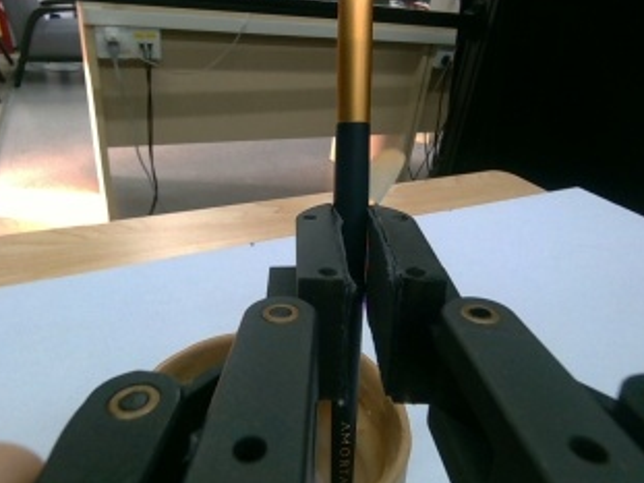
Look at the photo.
Tell me how far into the scene the black pen near <350, 197> sits, measured from the camera. No need to be exact.
Approximately 11 cm
Do you think the spot at <193, 297> or the spot at <640, 127> is closer to the camera?
The spot at <193, 297>
Please tell me the depth of the spot at <226, 17> as seen from the camera. No need to be exact.
Approximately 129 cm
what is the distance from camera to the spot at <270, 36> minus the distance to the spot at <479, 328>
No need to be exact.
Approximately 133 cm
